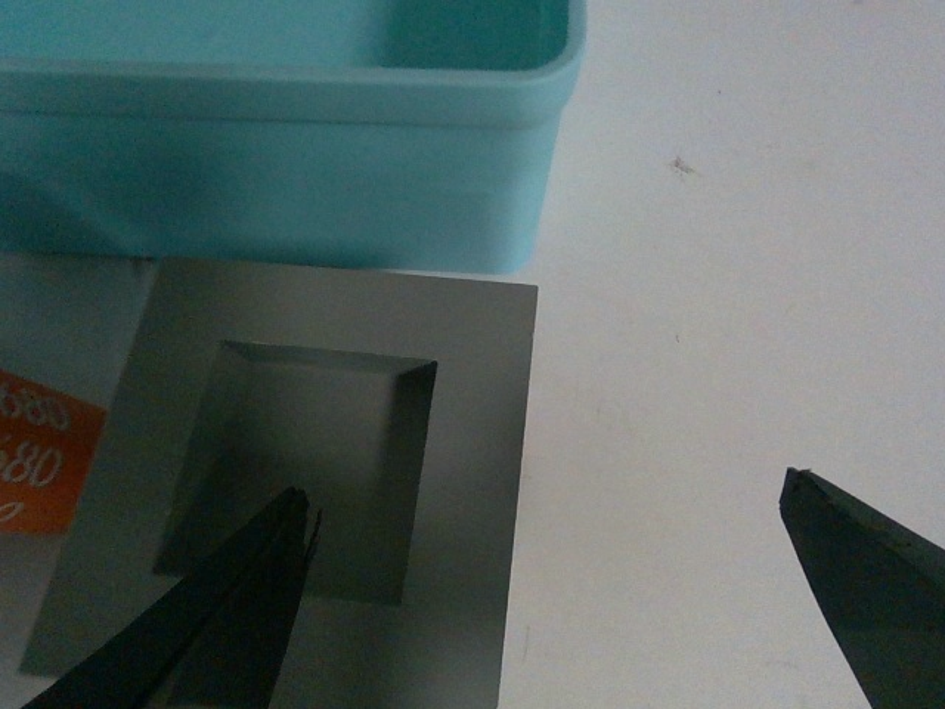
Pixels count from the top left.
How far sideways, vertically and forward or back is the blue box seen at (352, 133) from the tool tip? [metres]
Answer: left 0.040 m, up 0.045 m, forward 0.085 m
